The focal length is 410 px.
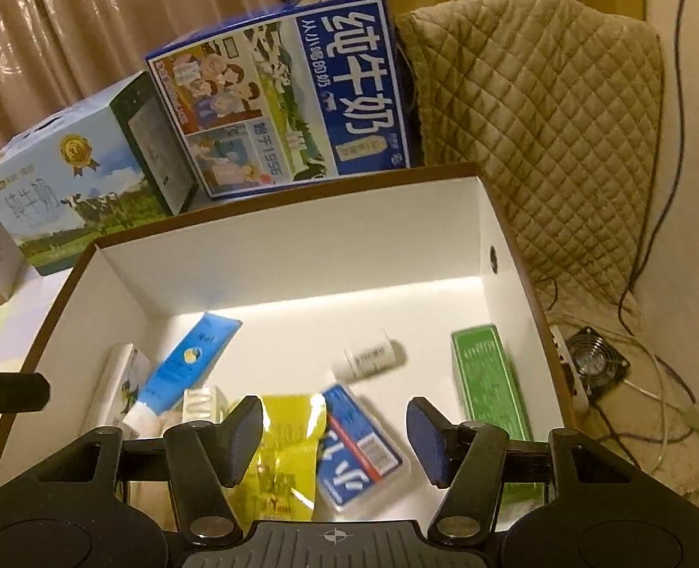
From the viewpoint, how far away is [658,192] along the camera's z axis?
55.7 cm

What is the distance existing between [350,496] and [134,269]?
0.925ft

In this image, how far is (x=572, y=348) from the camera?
61.4 cm

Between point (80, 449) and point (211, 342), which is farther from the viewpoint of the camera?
point (211, 342)

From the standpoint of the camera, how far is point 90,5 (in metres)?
0.97

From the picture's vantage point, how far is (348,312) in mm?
367

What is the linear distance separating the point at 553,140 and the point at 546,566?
0.59 meters

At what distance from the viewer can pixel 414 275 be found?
1.188ft

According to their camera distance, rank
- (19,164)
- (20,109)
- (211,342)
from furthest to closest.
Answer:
1. (20,109)
2. (19,164)
3. (211,342)

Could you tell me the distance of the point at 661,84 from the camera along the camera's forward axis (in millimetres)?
463

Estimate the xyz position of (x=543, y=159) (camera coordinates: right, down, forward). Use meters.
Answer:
(0.278, -0.180, 0.539)

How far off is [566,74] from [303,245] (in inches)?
17.15

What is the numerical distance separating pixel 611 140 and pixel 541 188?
138 mm

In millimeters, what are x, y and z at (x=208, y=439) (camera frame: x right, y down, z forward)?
(-35, 38, 94)

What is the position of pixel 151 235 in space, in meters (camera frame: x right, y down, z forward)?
(-0.168, -0.043, 0.330)

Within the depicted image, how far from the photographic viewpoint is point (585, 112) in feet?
1.61

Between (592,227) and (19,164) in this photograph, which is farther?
(592,227)

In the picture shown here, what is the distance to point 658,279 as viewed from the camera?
594 millimetres

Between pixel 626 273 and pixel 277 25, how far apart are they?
0.69 metres

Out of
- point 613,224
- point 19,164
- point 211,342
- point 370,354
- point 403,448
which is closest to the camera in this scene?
point 403,448

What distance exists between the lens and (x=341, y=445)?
0.818 feet

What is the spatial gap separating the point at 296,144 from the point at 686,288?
63.8 centimetres

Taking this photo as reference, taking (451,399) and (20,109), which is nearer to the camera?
(451,399)
